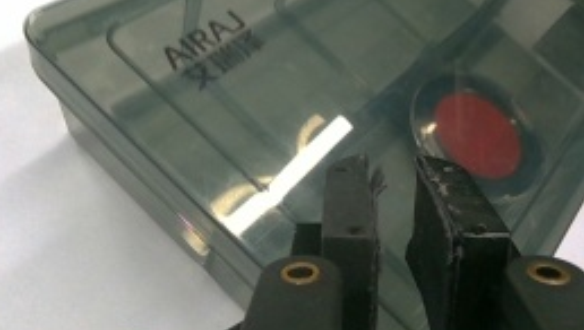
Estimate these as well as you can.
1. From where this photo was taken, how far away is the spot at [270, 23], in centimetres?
20.4
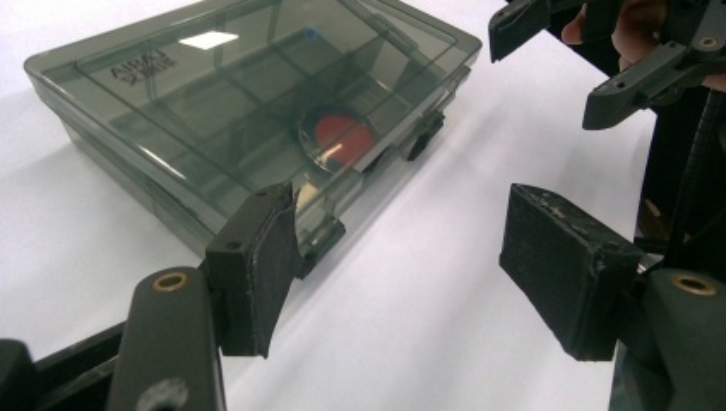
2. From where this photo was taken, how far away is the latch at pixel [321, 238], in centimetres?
17.1
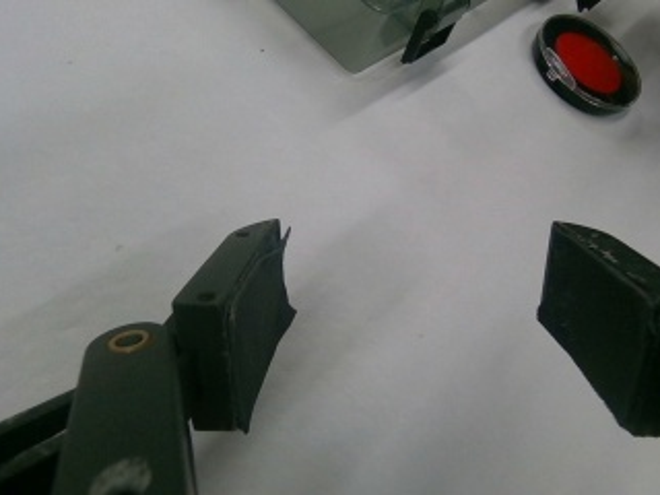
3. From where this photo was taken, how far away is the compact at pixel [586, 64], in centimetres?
21.7
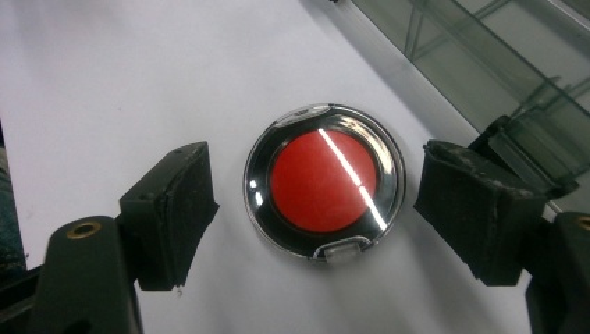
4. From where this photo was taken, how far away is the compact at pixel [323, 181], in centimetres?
11.4
